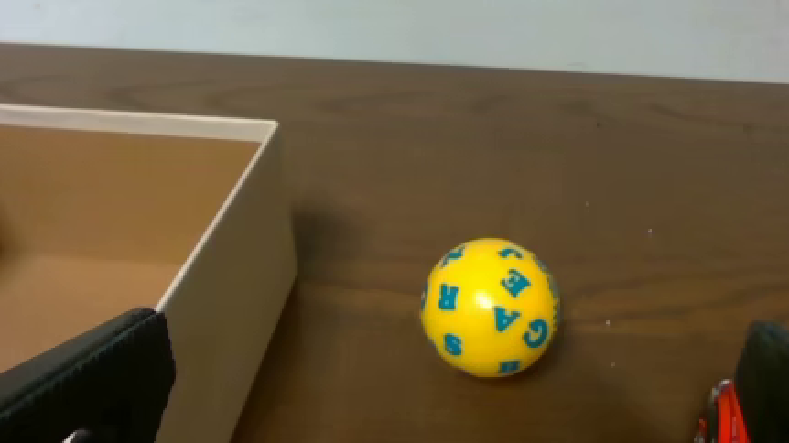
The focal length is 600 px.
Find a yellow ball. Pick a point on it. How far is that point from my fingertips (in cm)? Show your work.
Where the fingertips would meet: pixel (443, 365), depth ≈ 9.5 cm
Yellow ball: pixel (489, 295), depth ≈ 25.8 cm
Forward = object depth - fingertip depth = 25.8 - 9.5 = 16.3 cm
Right of the fingertips ≈ 2.0 cm
Down from the fingertips ≈ 3.0 cm
Total distance = √(forward² + right² + down²) = √(16.3² + 2.0² + 3.0²) = 16.7 cm
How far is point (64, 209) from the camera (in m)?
0.329
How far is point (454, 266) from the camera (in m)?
0.274
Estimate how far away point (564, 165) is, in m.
0.458
